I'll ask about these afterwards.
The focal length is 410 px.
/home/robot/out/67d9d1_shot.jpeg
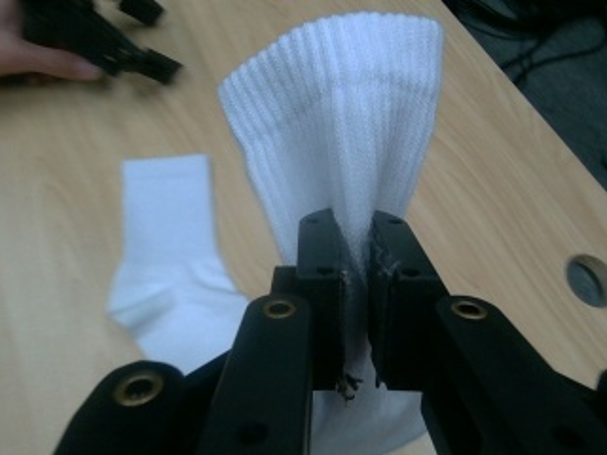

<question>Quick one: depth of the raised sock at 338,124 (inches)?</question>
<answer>4.4 inches</answer>
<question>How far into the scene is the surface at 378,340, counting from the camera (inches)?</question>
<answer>3.3 inches</answer>
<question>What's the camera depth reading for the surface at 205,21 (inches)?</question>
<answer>17.2 inches</answer>
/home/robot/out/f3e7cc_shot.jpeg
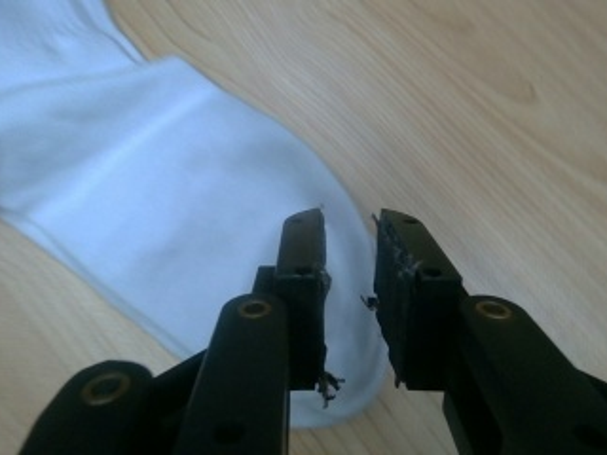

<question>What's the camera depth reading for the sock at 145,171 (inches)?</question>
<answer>6.1 inches</answer>
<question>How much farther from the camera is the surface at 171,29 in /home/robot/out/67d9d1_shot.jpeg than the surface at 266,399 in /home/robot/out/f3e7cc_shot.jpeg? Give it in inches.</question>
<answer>14.6 inches</answer>
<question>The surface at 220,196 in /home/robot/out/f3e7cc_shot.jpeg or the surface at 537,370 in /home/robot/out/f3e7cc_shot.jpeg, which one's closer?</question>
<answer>the surface at 537,370 in /home/robot/out/f3e7cc_shot.jpeg</answer>
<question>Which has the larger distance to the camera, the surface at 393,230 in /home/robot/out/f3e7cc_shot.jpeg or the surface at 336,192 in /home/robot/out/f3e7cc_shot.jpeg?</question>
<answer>the surface at 336,192 in /home/robot/out/f3e7cc_shot.jpeg</answer>
